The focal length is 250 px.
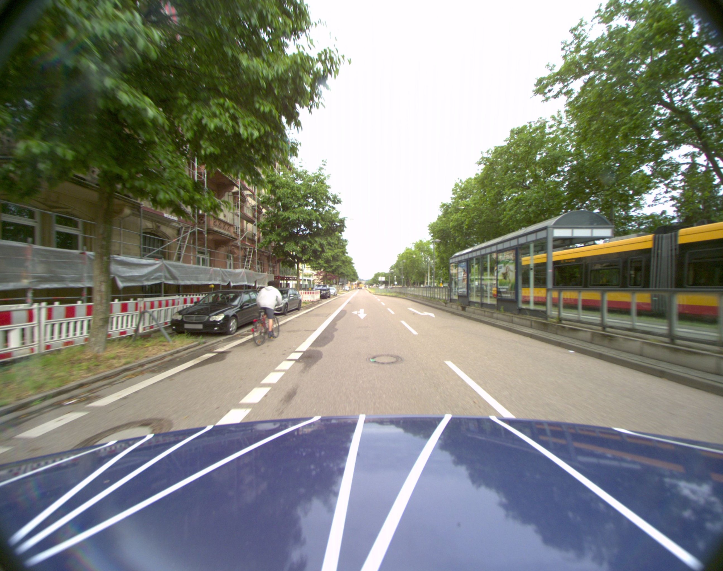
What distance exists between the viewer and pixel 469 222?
2617 cm

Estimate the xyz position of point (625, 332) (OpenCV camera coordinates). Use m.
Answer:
(5.22, 0.88, 5.04)

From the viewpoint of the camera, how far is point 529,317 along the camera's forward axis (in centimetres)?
797

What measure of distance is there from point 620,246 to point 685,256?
2.38m

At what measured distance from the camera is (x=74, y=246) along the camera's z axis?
27.8ft

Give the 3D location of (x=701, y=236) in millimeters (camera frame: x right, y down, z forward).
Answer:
(10976, -1669, 8242)

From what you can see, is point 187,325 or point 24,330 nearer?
point 24,330

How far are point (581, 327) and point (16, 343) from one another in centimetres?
1446

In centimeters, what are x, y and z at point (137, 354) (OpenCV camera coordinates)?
(-516, 152, 580)

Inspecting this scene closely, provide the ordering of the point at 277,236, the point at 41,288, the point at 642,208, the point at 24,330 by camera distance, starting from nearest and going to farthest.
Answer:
the point at 24,330
the point at 41,288
the point at 277,236
the point at 642,208

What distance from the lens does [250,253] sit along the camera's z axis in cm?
2055

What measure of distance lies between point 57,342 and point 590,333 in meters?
12.5

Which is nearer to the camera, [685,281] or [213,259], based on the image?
[685,281]

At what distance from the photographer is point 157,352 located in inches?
242

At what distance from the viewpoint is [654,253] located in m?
9.65

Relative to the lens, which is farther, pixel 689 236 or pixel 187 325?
pixel 689 236

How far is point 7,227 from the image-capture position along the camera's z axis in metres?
6.73

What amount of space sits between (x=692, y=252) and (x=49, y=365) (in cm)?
1737

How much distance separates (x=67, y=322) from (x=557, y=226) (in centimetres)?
1212

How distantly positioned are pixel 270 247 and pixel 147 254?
11122mm

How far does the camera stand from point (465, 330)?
8.65 meters

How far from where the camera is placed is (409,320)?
444 inches

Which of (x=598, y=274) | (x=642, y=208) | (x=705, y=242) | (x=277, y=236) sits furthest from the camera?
(x=642, y=208)
